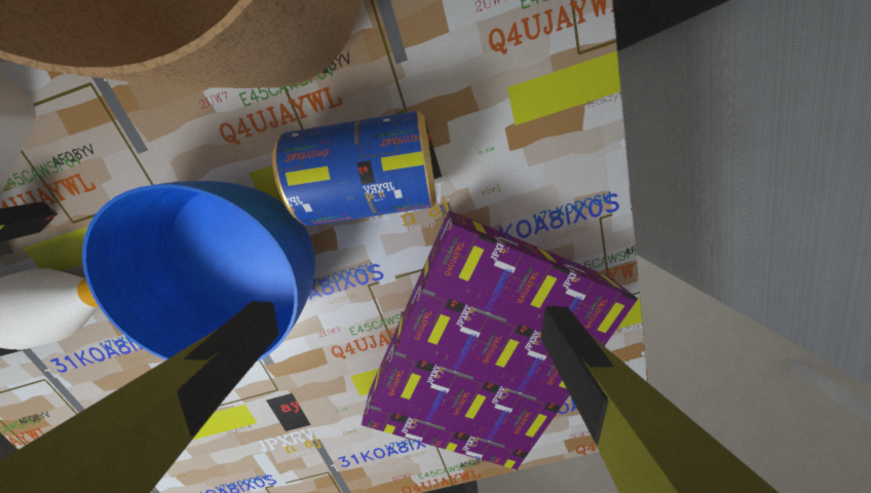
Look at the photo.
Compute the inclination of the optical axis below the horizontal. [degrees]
71 deg
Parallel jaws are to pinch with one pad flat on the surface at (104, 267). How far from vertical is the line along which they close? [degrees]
88 deg
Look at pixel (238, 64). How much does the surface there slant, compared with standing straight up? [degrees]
5 deg
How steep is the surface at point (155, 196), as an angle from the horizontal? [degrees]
84 deg
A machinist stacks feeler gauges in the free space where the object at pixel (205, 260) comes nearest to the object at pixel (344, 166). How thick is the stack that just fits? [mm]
14 mm
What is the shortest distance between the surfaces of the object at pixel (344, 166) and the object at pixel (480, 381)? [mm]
19 mm
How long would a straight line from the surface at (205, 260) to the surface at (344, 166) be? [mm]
202 mm
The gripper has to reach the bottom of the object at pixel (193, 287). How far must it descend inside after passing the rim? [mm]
69 mm
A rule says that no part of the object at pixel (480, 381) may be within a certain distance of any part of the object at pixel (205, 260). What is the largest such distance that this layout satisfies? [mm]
90 mm
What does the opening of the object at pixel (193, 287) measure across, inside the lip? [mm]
153 mm
